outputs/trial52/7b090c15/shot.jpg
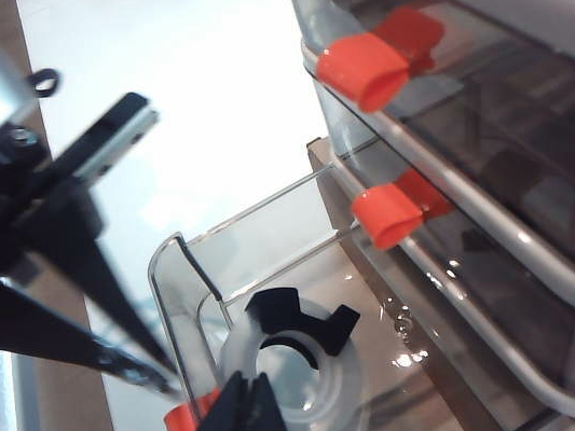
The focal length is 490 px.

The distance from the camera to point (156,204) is 16.7 inches.
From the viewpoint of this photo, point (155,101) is 20.8 inches away.
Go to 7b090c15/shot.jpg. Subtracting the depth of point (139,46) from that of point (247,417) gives -20.7 inches.
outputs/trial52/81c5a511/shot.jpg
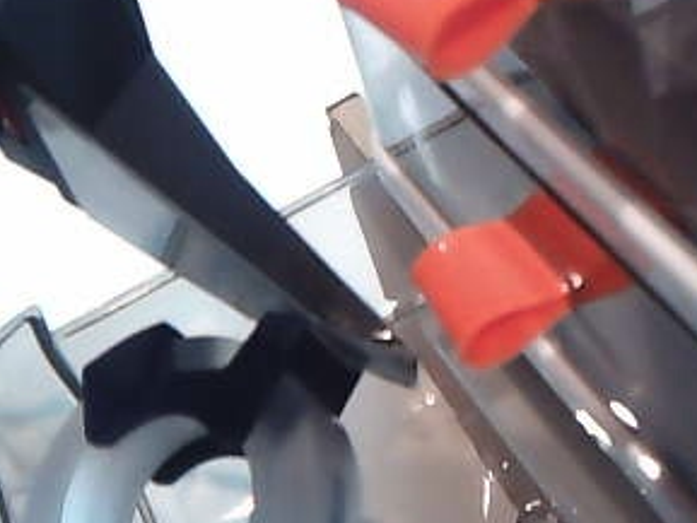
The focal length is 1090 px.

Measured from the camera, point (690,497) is 5.5 inches away.
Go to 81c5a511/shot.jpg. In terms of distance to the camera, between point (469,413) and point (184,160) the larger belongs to point (469,413).
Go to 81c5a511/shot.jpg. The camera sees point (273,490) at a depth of 5.8 inches.
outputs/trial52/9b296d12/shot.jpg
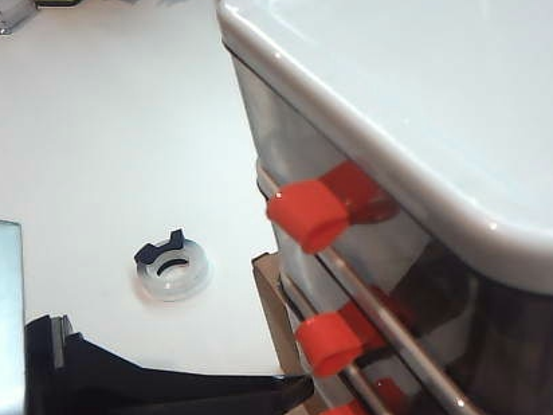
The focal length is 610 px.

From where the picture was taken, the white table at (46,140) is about 24.6 inches away.
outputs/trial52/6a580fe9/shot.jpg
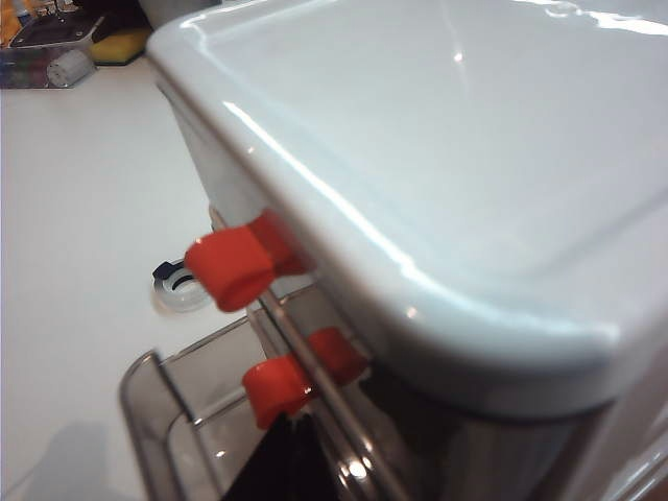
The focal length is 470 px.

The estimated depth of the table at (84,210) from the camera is 20.0 inches.
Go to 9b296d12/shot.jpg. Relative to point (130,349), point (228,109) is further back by 8.4 inches.
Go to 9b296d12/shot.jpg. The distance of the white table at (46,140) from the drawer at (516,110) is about 23.1 inches.
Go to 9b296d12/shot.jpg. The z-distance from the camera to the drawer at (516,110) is 4.1 inches.
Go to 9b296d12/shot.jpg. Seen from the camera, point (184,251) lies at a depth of 17.5 inches.
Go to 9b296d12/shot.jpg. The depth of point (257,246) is 17.9 inches.
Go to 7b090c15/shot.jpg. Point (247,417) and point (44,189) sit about 5.3 inches from each other.
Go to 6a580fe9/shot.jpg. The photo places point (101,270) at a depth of 17.0 inches.
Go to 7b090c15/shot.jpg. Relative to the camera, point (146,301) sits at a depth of 14.2 inches.
